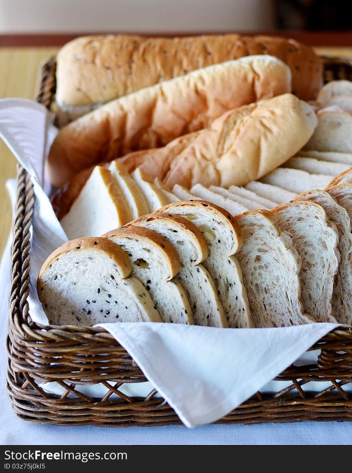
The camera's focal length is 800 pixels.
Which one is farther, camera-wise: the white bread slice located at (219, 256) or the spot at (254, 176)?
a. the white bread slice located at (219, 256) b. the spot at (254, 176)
b
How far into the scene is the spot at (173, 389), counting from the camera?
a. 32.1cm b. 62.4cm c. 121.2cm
b
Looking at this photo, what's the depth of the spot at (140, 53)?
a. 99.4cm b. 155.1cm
a
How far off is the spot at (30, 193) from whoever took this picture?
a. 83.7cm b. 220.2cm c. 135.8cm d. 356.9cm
a
